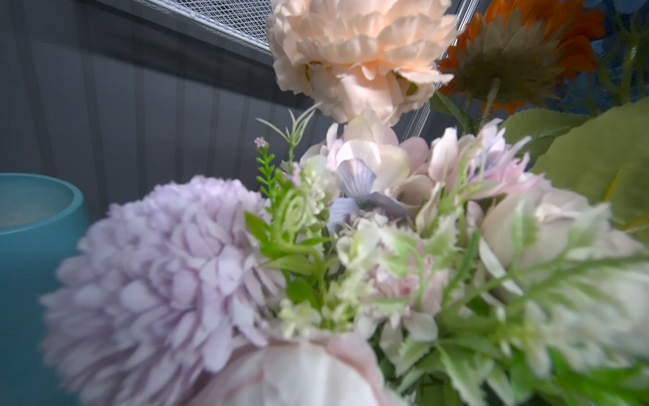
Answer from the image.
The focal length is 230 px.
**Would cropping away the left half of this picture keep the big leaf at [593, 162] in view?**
yes

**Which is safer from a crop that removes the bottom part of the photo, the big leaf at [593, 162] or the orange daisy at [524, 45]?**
the orange daisy

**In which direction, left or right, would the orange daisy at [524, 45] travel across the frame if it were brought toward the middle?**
left

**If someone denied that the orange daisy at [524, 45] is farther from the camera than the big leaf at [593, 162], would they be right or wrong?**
wrong

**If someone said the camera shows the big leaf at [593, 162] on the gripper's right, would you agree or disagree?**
agree

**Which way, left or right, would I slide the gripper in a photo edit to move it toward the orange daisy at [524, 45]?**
right

